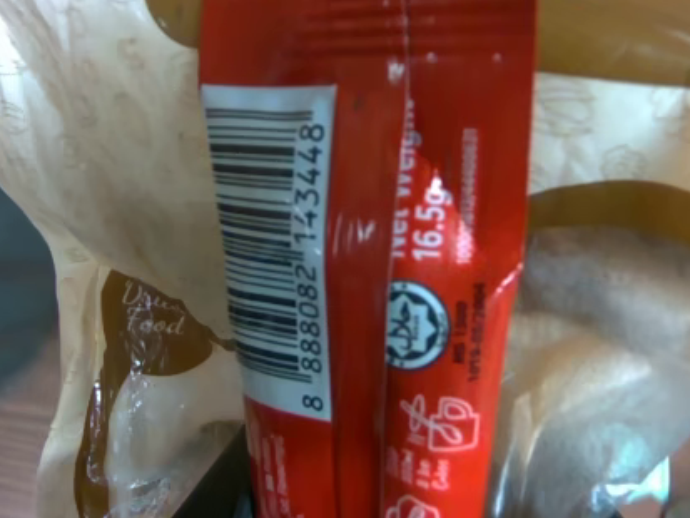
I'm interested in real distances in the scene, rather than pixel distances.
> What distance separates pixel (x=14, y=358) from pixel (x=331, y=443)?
Best guess: 437 mm.
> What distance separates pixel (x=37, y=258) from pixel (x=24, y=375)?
Best guess: 90 mm.
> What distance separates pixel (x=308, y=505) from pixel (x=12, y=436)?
Best guess: 441 mm.
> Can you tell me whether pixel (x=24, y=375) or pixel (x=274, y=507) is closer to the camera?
That's pixel (x=274, y=507).
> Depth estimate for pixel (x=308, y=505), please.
I'd say 64 mm.
